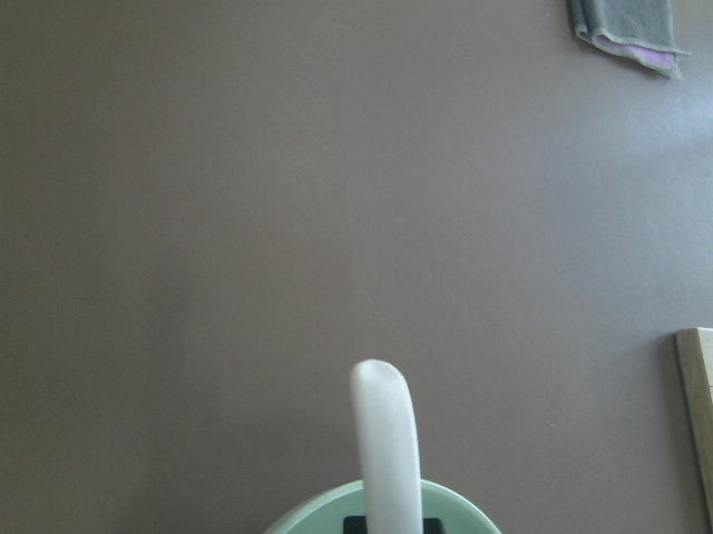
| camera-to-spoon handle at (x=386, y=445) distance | 15.1 centimeters |
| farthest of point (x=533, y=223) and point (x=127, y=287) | point (x=533, y=223) |
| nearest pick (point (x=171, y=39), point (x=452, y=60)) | point (x=171, y=39) |
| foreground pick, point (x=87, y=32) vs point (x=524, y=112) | point (x=87, y=32) |
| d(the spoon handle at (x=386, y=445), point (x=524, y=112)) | 29.1 centimeters |
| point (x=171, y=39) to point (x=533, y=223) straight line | 24.1 centimeters |
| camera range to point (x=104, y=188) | 23.5 centimeters |
